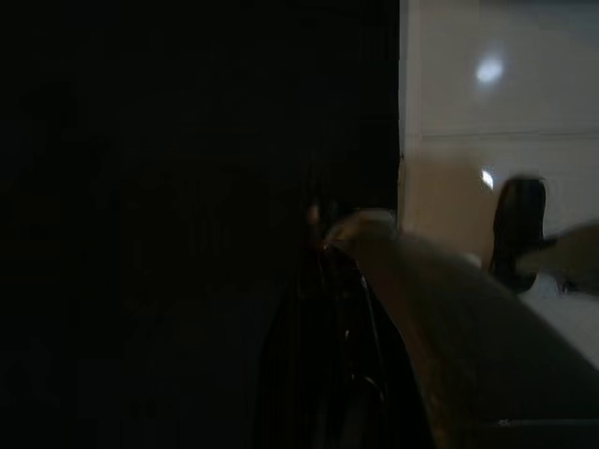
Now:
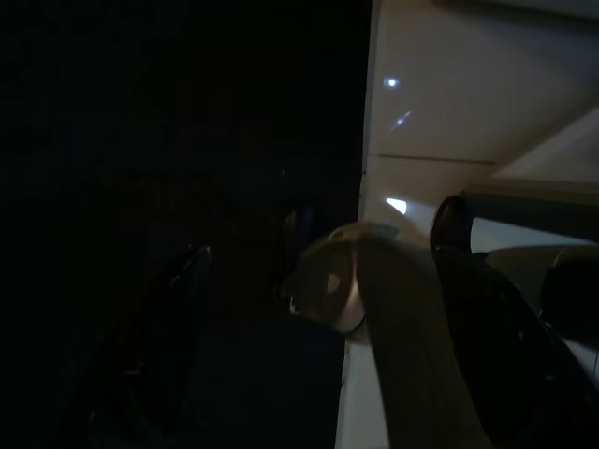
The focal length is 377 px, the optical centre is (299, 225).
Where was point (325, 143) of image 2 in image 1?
[357, 119]
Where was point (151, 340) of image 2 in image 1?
on the gripper
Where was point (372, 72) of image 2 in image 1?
[401, 35]
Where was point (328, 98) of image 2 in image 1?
[356, 71]
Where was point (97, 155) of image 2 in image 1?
[140, 163]
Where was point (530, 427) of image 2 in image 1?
on the gripper
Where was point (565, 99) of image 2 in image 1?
out of view
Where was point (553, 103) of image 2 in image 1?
out of view
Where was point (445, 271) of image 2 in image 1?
on the gripper
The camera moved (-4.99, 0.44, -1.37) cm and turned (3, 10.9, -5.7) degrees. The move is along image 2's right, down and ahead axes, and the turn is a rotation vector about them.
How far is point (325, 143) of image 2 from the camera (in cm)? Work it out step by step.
Match in image 1: (357, 119)
Lens distortion: small
With the camera's turn undone = (357, 119) rotated by (-3, -10.9, 5.7) degrees = (294, 144)
Shift in x = 294 − 325 = -31 px
Pixels from centre = 294 − 299 = -5 px
Depth = (focal length × move right − pixels from centre × move ahead) / shift = (377 × (-4.99) − (-5) × (-1.37)) / (-31) = (-1881.23 − 6.85) / (-31) = -1888.08 / (-31) = 60.9 cm
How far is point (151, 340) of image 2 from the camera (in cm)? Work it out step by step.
Match in image 1: it moves with the camera, so can't triangulate
Depth by eye ≈ 7.1 cm
